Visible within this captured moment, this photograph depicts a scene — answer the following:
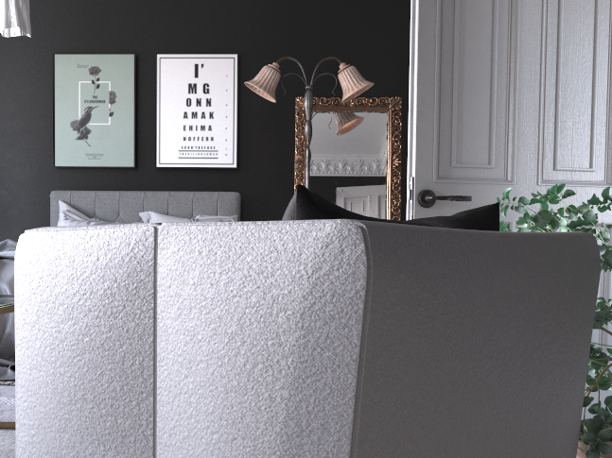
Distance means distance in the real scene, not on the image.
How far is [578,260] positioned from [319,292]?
612 mm

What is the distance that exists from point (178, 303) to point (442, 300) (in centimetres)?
37

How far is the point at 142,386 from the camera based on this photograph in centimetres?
124

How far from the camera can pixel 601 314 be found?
5.96 feet

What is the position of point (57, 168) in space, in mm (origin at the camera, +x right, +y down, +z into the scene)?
(-2375, -578, 7961)

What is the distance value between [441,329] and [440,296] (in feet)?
0.14

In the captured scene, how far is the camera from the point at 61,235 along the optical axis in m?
1.38

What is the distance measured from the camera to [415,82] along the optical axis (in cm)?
364

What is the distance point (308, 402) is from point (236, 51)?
723cm

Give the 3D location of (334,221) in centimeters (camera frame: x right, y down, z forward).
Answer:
(3, -1, 104)

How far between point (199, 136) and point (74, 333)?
22.0 feet

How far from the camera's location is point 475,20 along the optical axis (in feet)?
12.2

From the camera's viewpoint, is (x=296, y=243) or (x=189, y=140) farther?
(x=189, y=140)

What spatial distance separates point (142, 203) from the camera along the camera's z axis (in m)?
7.79

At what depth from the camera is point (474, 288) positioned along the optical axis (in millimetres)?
1172

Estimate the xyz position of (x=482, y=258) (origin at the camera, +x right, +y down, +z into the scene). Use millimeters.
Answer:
(250, 42, 1205)

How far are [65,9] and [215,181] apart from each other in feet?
7.05

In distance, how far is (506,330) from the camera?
124cm

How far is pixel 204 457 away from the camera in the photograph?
1141 mm

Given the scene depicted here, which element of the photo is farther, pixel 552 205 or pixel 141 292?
pixel 552 205

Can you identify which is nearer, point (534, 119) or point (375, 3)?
point (534, 119)

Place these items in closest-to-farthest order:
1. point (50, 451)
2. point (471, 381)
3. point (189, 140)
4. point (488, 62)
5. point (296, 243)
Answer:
point (296, 243), point (471, 381), point (50, 451), point (488, 62), point (189, 140)

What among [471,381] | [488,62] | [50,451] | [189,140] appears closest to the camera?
[471,381]
